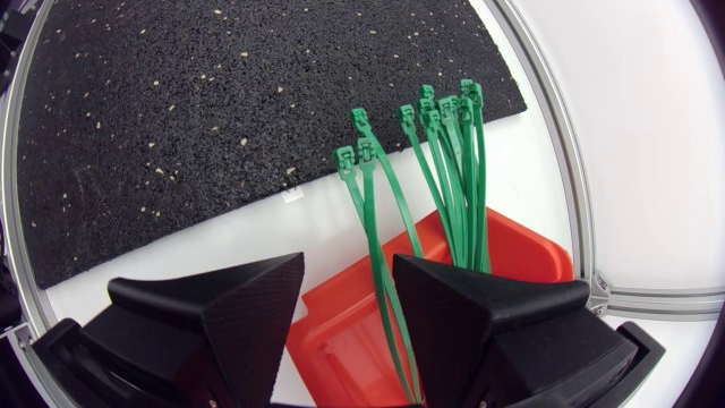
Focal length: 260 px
<question>What is the depth value of the surface at 504,47?
A) 17.5 cm
B) 30.1 cm</question>
<answer>B)</answer>
<question>dist the surface at 269,307 to the surface at 272,291?</question>
<answer>0.6 cm</answer>
<question>From the camera's point of view, which is nearer: the surface at 384,309 or the surface at 269,307?
A) the surface at 269,307
B) the surface at 384,309</question>
<answer>A)</answer>
<question>Estimate the distance from the camera to the surface at 272,291.
A) 8.4 cm
B) 13.1 cm
C) 3.5 cm
D) 5.4 cm</question>
<answer>A)</answer>
<question>Along the viewing direction, how far away is the surface at 262,111?
A) 32.9 cm
B) 129.0 cm
C) 65.2 cm
D) 16.6 cm</question>
<answer>D)</answer>
